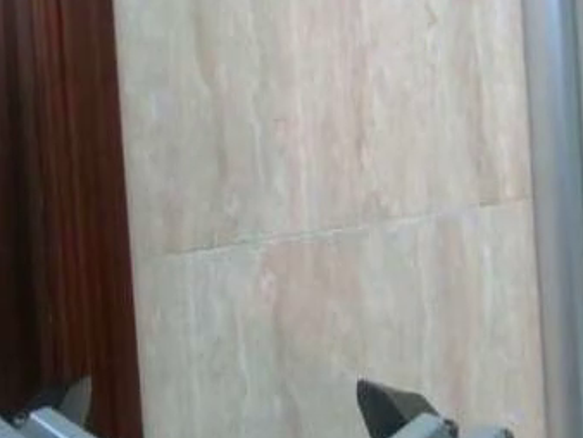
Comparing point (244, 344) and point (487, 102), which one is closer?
point (244, 344)

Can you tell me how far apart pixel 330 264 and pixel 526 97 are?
1.043ft

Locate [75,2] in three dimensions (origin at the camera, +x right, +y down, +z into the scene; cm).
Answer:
(-16.9, -12.7, 41.5)

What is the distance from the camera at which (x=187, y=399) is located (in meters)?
0.482

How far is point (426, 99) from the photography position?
634 millimetres

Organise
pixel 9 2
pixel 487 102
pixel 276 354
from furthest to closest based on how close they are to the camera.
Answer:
pixel 487 102 > pixel 276 354 > pixel 9 2

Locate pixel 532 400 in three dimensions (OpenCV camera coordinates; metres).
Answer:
(0.275, 0.159, 0.714)

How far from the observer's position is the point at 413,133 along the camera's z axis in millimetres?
623

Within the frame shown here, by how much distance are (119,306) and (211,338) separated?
94mm

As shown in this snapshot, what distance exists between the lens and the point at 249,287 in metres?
0.516

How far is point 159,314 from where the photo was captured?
1.540 ft

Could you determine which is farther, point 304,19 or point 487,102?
point 487,102

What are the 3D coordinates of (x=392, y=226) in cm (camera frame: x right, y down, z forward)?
(10.1, 0.6, 60.6)

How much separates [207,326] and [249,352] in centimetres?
4.6

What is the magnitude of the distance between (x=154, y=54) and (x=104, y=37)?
0.177 feet

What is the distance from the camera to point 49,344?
42.3 centimetres

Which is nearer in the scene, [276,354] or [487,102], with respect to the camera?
[276,354]

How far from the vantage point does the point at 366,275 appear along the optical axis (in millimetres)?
587

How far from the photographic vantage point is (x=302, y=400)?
54.4 cm

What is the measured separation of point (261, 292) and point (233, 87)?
0.144 metres

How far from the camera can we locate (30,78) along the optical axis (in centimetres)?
41.9

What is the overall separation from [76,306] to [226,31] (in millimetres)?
227

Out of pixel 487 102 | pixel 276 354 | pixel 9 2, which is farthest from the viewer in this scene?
pixel 487 102
